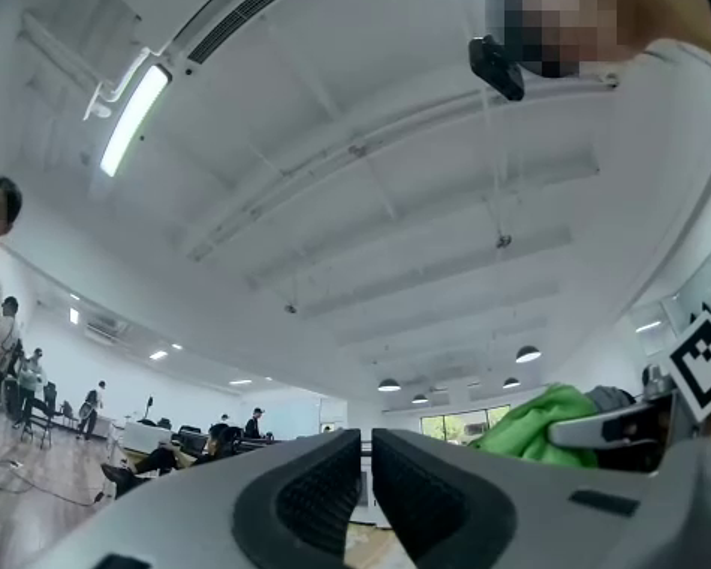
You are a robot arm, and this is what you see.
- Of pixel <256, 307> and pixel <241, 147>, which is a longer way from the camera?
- Pixel <256, 307> is more distant.
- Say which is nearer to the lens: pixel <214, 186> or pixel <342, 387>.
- Pixel <214, 186> is closer to the camera.
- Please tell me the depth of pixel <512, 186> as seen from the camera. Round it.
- The depth is 2.4 m.
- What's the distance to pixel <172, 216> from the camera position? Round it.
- 2.6 m or so.
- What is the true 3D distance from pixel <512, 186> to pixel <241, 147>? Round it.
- 3.1 m
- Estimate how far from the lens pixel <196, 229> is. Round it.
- 2.7 m, roughly.
